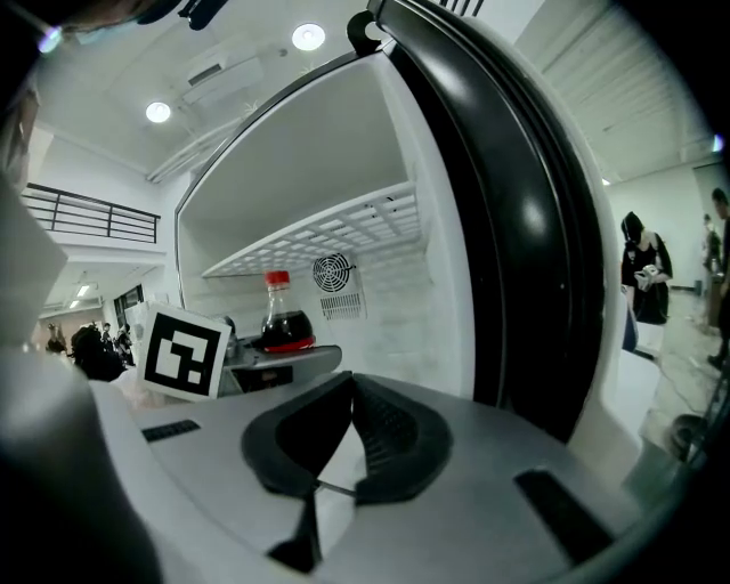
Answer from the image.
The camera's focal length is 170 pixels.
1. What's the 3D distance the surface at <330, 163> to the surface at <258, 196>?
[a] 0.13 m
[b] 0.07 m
a
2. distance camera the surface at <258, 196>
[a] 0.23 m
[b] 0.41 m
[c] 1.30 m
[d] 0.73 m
a
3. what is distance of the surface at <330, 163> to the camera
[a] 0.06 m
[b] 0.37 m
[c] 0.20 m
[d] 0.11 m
c
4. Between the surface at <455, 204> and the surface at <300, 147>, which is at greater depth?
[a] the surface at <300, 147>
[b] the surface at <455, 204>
a
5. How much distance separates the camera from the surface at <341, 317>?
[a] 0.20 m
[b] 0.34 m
b
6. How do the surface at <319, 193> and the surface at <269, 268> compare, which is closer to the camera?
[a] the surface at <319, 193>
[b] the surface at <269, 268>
a
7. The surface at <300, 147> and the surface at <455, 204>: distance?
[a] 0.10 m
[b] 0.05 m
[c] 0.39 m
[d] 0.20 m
d
